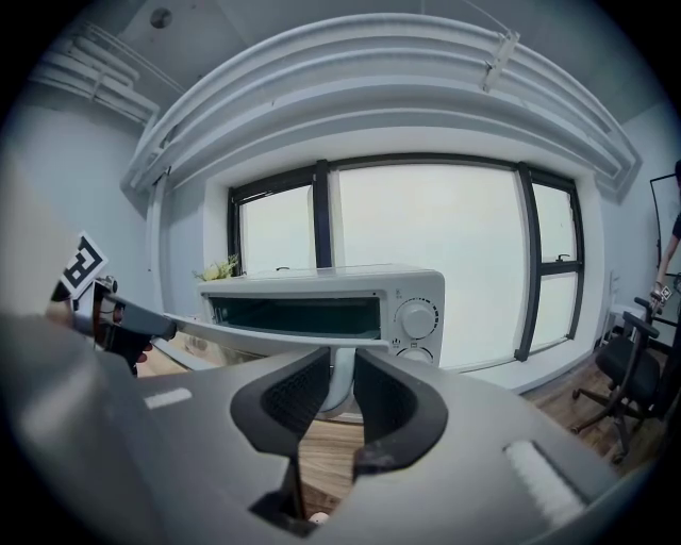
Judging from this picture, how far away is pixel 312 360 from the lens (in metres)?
0.085

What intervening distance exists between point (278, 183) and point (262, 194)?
0.564 feet

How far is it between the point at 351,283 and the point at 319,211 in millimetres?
994

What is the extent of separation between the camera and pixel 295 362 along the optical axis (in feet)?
0.258

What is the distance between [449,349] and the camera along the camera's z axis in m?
1.034

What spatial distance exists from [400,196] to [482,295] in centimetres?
95.1

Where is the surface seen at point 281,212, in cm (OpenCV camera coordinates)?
(-50.5, -46.7, 122.9)

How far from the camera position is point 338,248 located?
1.141 meters

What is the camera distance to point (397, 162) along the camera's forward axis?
1.008m

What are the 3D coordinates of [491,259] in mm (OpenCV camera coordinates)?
(1092, -74, 933)

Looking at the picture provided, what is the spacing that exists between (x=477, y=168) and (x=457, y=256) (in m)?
0.730

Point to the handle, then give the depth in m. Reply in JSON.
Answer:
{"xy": [337, 374], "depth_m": 0.098}

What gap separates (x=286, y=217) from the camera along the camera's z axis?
1.226 m

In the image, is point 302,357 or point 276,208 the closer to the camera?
point 302,357

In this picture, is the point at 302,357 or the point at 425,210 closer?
the point at 302,357

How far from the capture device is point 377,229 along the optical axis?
1093mm

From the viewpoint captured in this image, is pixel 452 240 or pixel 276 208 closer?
pixel 452 240

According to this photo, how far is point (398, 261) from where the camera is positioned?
1076 millimetres
